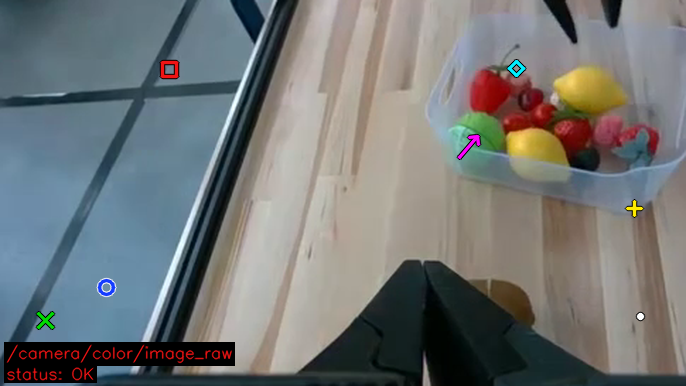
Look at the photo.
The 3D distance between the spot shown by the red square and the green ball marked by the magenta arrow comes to 1.98 m.
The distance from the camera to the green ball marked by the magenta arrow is 0.40 m.
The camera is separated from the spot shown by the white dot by 0.32 m.
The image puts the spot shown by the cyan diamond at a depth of 0.47 m.
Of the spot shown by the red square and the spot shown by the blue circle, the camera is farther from the spot shown by the red square.
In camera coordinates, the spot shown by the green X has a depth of 1.58 m.
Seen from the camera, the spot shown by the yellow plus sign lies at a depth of 0.35 m.
